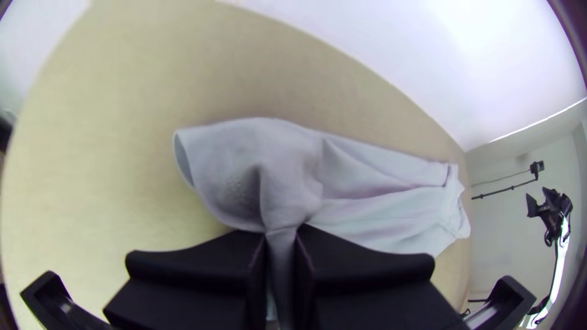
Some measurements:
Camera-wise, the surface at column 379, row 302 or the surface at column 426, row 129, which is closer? The surface at column 379, row 302.
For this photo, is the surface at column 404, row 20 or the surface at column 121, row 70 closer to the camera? The surface at column 121, row 70.
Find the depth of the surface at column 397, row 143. 32.7 centimetres.
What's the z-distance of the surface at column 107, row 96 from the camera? 13.0 centimetres.
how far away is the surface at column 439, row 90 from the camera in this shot 38.9 centimetres.
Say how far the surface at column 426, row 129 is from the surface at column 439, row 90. 11.0 centimetres.
